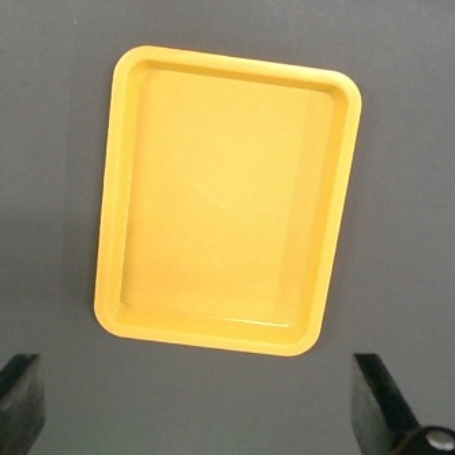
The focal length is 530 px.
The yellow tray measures 26.4 centimeters across.
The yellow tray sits 59.8 centimeters from the camera.
